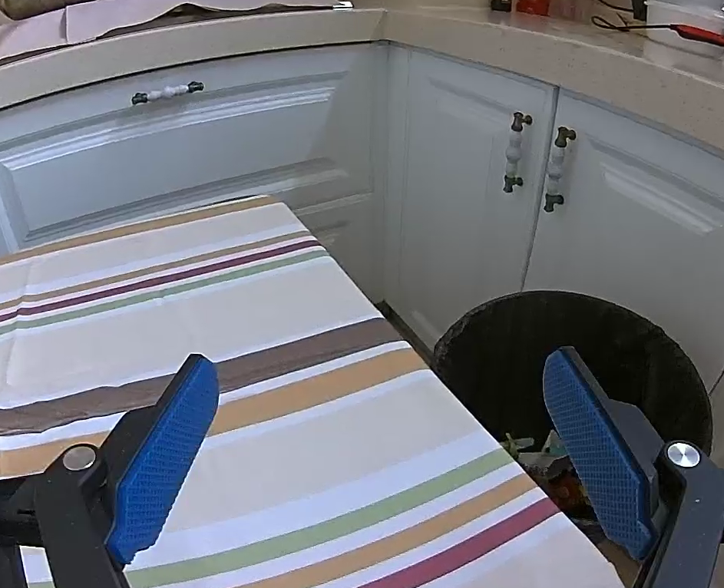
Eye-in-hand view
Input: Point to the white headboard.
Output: I don't see any white headboard in this image.
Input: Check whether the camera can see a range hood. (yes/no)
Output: No.
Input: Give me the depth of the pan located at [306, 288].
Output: I can't see the pan here.
Input: between pixel [474, 237] and pixel [208, 266] which is further from camera
Output: Pixel [474, 237].
Input: Point to the striped tablecloth.
Output: [81, 355]
